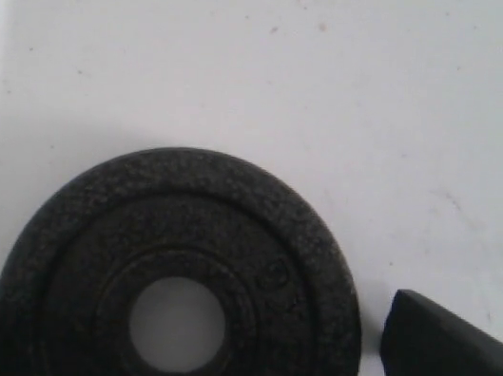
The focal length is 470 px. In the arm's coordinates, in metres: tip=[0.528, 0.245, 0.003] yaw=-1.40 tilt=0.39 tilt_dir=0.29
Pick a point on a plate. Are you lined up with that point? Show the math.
Plate: at (275, 307)
Going straight down, the gripper lands at: (195, 321)
Offset right in the image ≈ 0.019 m
Offset up in the image ≈ 0.007 m
Image right, in the arm's axes = (cos(yaw), sin(yaw)) = (cos(-1.40), sin(-1.40)) = (0.170, -0.985)
Image up, in the arm's axes = (-sin(yaw), cos(yaw)) = (0.985, 0.170)
Move = offset right × image right + offset up × image up = 0.019 × (0.170, -0.985) + 0.007 × (0.985, 0.170) = (0.010, -0.018) m
Target = tip + move = (0.528, 0.245) + (0.010, -0.018) = (0.538, 0.227) m
Distance to move = √(0.010² + (-0.018)²) = 0.021 m
Lined up (within 0.02 m)? 0.021 ≥ 0.02, so no
